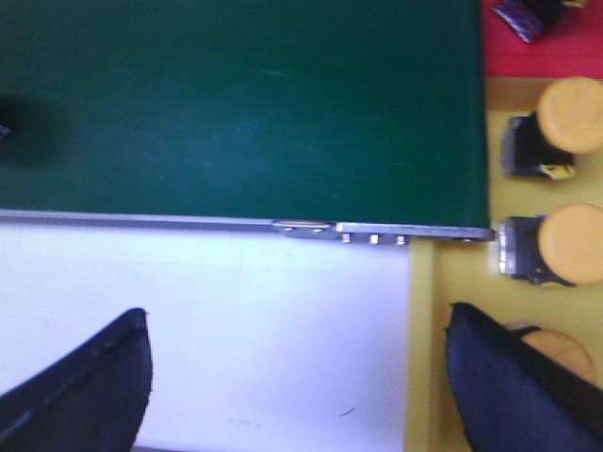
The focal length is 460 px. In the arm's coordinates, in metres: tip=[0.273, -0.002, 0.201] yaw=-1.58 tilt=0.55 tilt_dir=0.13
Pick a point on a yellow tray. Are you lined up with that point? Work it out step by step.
Yellow tray: at (453, 272)
Spot straight below the gripper: (334, 318)
Offset right in the image ≈ 0.077 m
Offset up in the image ≈ 0.028 m
Image right, in the arm's axes = (cos(yaw), sin(yaw)) = (cos(-1.58), sin(-1.58)) = (-0.009, -1.000)
Image up, in the arm's axes = (-sin(yaw), cos(yaw)) = (1.000, -0.009)
Move = offset right * image right + offset up * image up = 0.077 * (-0.009, -1.000) + 0.028 * (1.000, -0.009) = (0.027, -0.077) m
Target = tip + move = (0.273, -0.002) + (0.027, -0.077) = (0.300, -0.079) m
Distance to move = sqrt(0.027^2 + (-0.077)^2) = 0.082 m
Lined up (within 0.02 m)? 0.082 >= 0.02, so no
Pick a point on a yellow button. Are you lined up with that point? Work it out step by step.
Yellow button: at (570, 105)
Spot straight below the gripper: (334, 318)
Offset right in the image ≈ 0.121 m
Offset up in the image ≈ 0.103 m
Image right, in the arm's axes = (cos(yaw), sin(yaw)) = (cos(-1.58), sin(-1.58)) = (-0.009, -1.000)
Image up, in the arm's axes = (-sin(yaw), cos(yaw)) = (1.000, -0.009)
Move = offset right * image right + offset up * image up = 0.121 * (-0.009, -1.000) + 0.103 * (1.000, -0.009) = (0.102, -0.122) m
Target = tip + move = (0.273, -0.002) + (0.102, -0.122) = (0.375, -0.124) m
Distance to move = sqrt(0.102^2 + (-0.122)^2) = 0.159 m
Lined up (within 0.02 m)? 0.159 >= 0.02, so no
